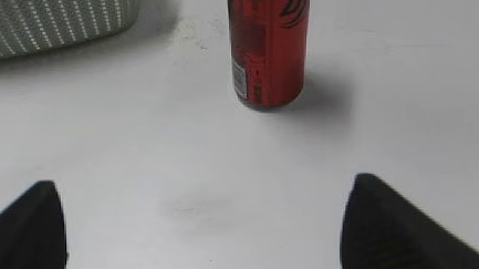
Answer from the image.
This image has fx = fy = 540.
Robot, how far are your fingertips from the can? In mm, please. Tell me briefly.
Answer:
The can sits 222 millimetres from the gripper's fingertips.
